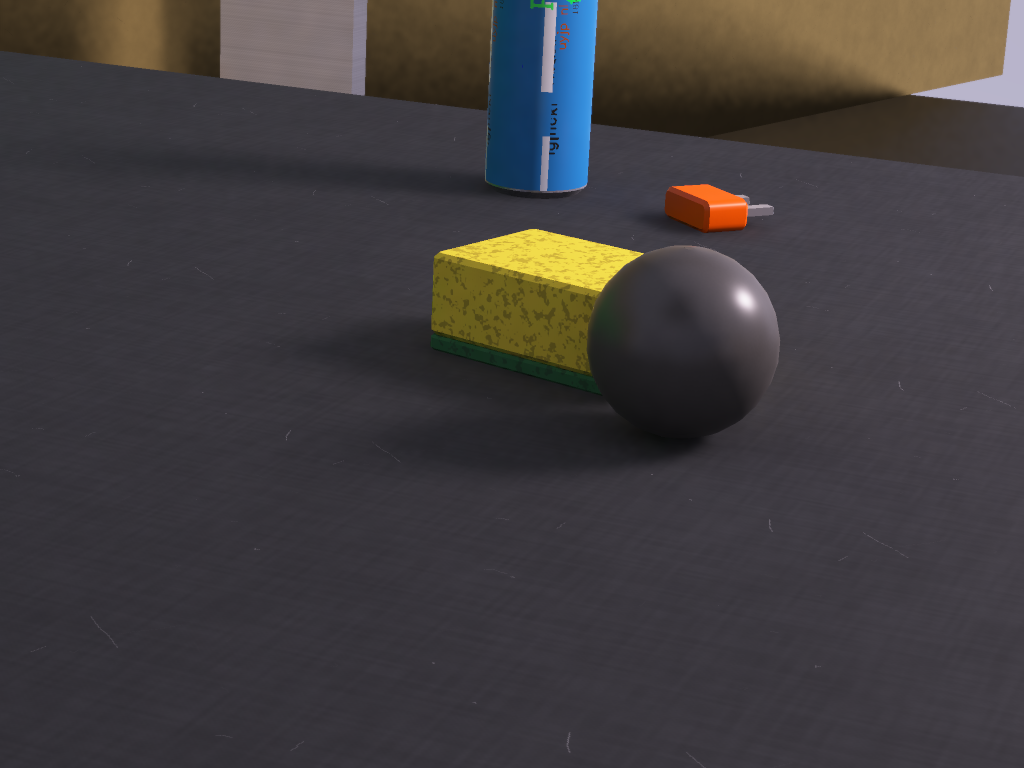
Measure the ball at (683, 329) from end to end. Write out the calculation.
True size ≈ 6.6 cm
Opposite edges: (683, 245), (683, 438)
Apparent size = 438 - 245 = 193 px
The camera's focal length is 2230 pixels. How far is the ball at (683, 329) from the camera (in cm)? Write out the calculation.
Distance from the camera = focal length · true size / apparent size = 2230 · 6.6 / 193 = 76.3 cm
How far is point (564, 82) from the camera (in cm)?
111.7
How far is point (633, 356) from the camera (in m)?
0.75
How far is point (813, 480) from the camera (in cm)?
74.2
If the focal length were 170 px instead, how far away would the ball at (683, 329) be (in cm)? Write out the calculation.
Distance from the camera = focal length · true size / apparent size = 170 · 6.6 / 193 = 5.8 cm
